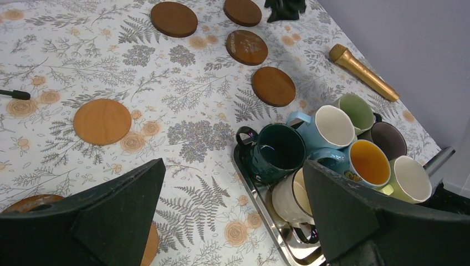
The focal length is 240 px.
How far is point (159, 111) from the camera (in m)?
0.458
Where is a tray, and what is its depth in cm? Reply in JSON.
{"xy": [301, 253], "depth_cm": 41.4}
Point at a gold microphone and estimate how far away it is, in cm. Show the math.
Pixel: (341, 56)
Edge pixels: (332, 48), (392, 101)
Size in pixels = √((392 − 332)² + (101 − 48)²) = 80 px
Real size ≈ 23.0 cm
Depth = focal length × real size / size in pixels = 240 × 23.0 / 80 = 69.0 cm
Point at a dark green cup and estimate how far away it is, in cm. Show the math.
Pixel: (275, 152)
Edge pixels: (243, 159), (303, 141)
Size in pixels = √((303 − 243)² + (159 − 141)²) = 63 px
Real size ≈ 11.3 cm
Depth = focal length × real size / size in pixels = 240 × 11.3 / 63 = 43.0 cm
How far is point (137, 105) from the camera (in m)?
0.450
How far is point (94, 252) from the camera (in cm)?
7.7
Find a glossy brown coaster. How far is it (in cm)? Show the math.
Pixel: (273, 85)
Edge pixels: (257, 70), (289, 102)
Size in pixels = √((289 − 257)² + (102 − 70)²) = 45 px
Real size ≈ 10.8 cm
Depth = focal length × real size / size in pixels = 240 × 10.8 / 45 = 57.6 cm
